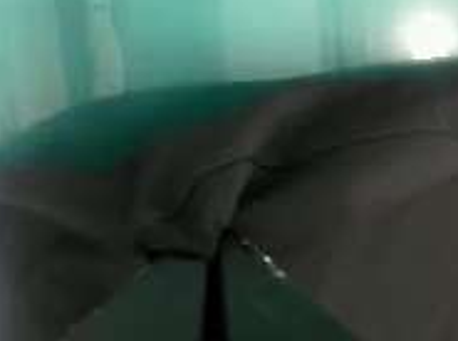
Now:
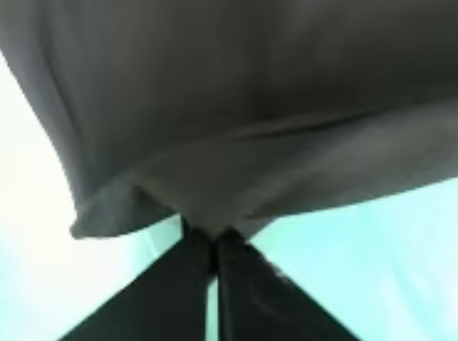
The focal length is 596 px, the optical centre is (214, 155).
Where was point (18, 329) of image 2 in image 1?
out of view
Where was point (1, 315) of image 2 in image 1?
out of view
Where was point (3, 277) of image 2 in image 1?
out of view
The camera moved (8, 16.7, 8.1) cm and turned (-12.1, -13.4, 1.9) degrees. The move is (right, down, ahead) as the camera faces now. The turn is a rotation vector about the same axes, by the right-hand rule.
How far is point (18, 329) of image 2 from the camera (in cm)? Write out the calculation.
Match in image 1: out of view, so can't triangulate
Depth by eye ≈ 32.3 cm
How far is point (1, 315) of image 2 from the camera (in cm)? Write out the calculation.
Match in image 1: out of view, so can't triangulate
Depth by eye ≈ 32.0 cm
